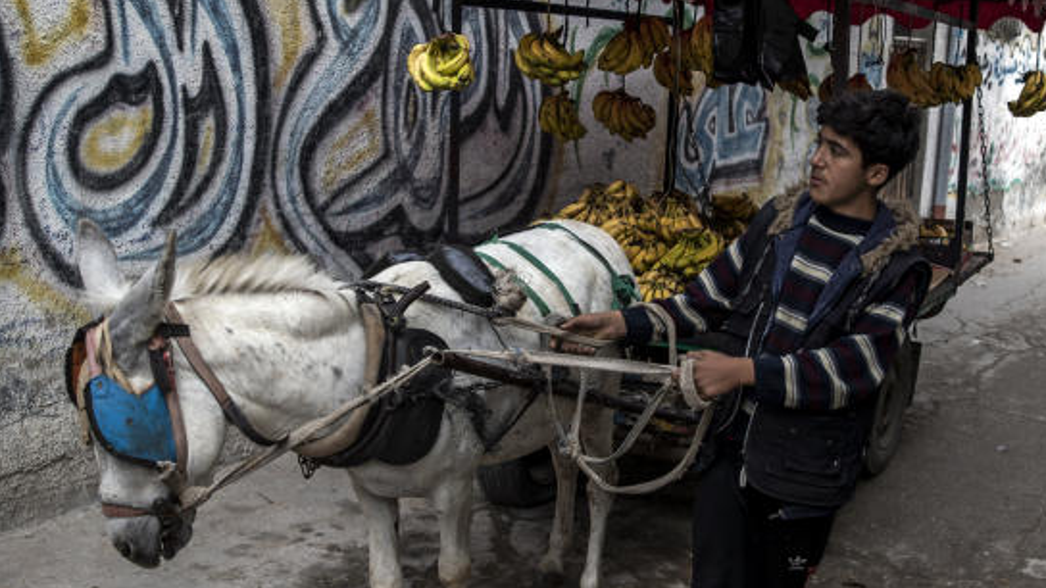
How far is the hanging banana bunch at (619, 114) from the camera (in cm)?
605.1
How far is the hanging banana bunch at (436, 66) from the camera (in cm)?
475.4
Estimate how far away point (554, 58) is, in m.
4.938
